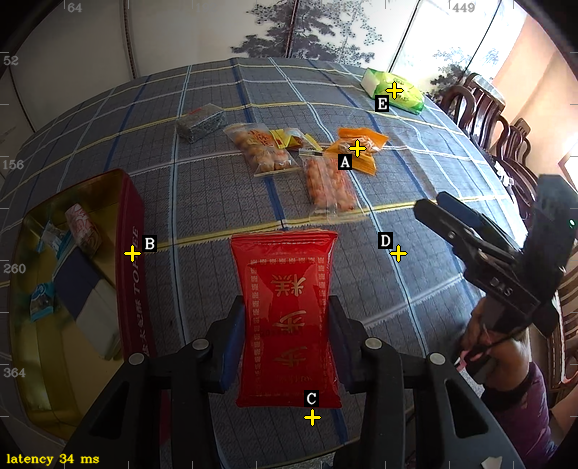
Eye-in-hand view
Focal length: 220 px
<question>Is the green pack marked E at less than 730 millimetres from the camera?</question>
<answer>yes</answer>
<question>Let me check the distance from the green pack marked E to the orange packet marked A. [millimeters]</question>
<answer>271 millimetres</answer>
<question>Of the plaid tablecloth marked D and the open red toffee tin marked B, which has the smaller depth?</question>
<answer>the open red toffee tin</answer>
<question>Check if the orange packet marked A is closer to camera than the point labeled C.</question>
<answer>no</answer>
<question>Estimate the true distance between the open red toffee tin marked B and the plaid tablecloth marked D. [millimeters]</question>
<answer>252 millimetres</answer>
